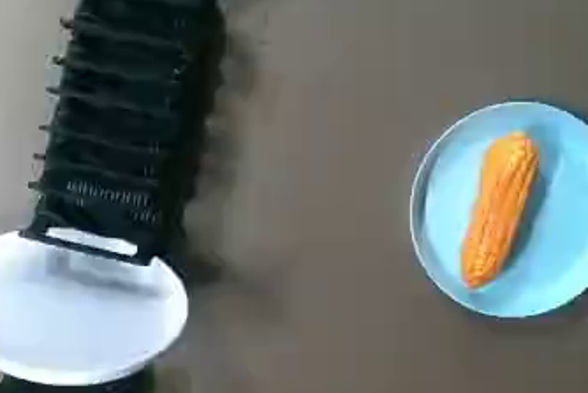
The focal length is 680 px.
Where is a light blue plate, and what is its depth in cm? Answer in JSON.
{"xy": [573, 222], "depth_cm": 59.6}
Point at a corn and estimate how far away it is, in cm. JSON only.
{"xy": [509, 164], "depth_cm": 55.4}
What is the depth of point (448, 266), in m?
0.601
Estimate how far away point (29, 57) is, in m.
0.589
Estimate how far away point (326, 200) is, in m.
0.600
